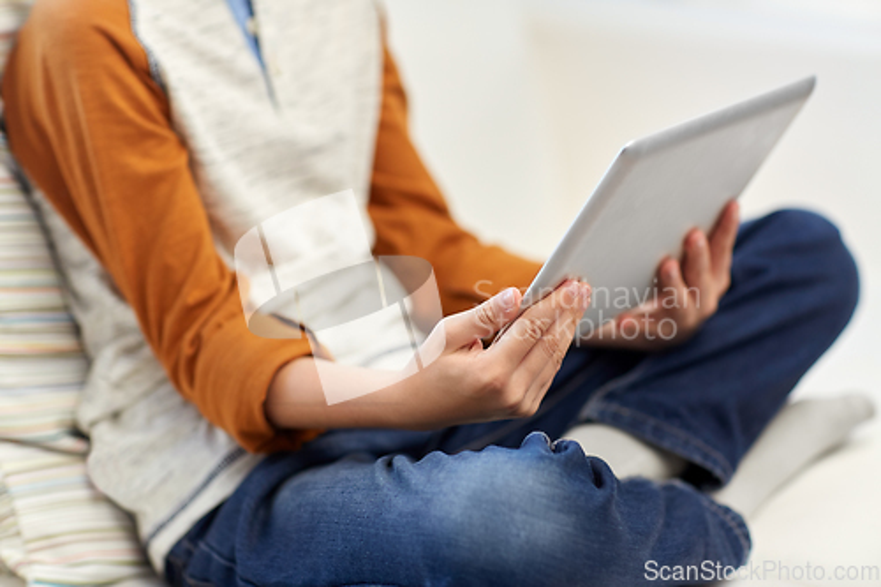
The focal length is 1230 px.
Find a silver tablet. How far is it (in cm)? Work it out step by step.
Pixel: (665, 201)
Opposite edges: (524, 307), (813, 78)
Size in pixels = sqrt((813 - 524)^2 + (307 - 78)^2) = 369 px
Real size ≈ 25.0 cm
Distance = focal length * real size / size in pixels = 1230 * 25.0 / 369 = 83.3 cm
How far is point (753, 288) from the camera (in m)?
1.077
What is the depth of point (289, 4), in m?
1.032
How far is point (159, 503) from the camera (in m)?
0.936
